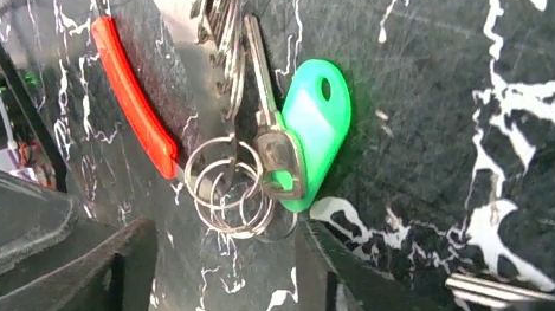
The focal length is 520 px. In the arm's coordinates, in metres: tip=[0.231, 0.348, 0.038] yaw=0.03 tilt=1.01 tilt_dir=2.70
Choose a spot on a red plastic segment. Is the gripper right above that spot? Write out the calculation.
Red plastic segment: at (155, 140)
Where the gripper would land: (278, 206)
Error right in the picture ≈ -0.069 m
Error up in the picture ≈ -0.001 m
Picture right, in the arm's axes = (cos(yaw), sin(yaw)) = (cos(0.03), sin(0.03)) = (1.000, 0.030)
Picture up, in the arm's axes = (-sin(yaw), cos(yaw)) = (-0.030, 1.000)
Move = error right · picture right + error up · picture up = -0.069 · (1.000, 0.030) + (-0.001) · (-0.030, 1.000) = (-0.069, -0.003) m
New position = tip + move = (0.231, 0.348) + (-0.069, -0.003) = (0.162, 0.345) m
Length of the move = √((-0.069)² + (-0.003)²) = 0.069 m
Lined up (within 0.02 m)? 0.069 ≥ 0.02, so no
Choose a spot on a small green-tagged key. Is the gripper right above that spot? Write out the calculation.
Small green-tagged key: at (316, 110)
Where the gripper would land: (278, 206)
Error right in the picture ≈ 0.017 m
Error up in the picture ≈ 0.038 m
Picture right, in the arm's axes = (cos(yaw), sin(yaw)) = (cos(0.03), sin(0.03)) = (1.000, 0.030)
Picture up, in the arm's axes = (-sin(yaw), cos(yaw)) = (-0.030, 1.000)
Move = error right · picture right + error up · picture up = 0.017 · (1.000, 0.030) + 0.038 · (-0.030, 1.000) = (0.016, 0.039) m
New position = tip + move = (0.231, 0.348) + (0.016, 0.039) = (0.247, 0.387) m
Length of the move = √(0.016² + 0.039²) = 0.042 m
Lined up (within 0.02 m)? 0.042 ≥ 0.02, so no
